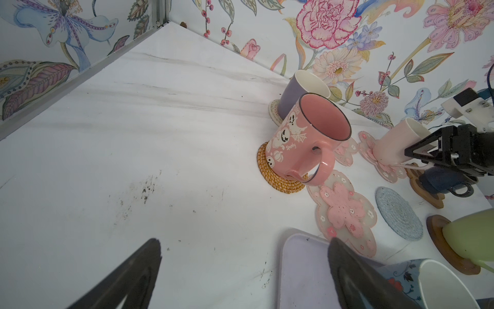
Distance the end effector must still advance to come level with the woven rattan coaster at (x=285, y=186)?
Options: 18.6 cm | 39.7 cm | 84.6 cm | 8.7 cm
18.6 cm

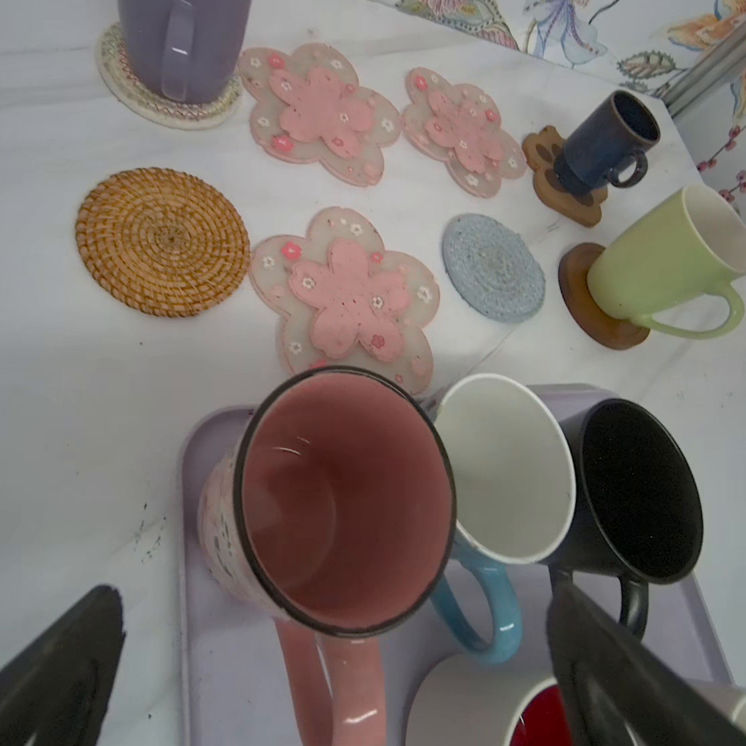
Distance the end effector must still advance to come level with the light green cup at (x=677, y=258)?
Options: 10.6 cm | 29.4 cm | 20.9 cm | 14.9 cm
29.4 cm

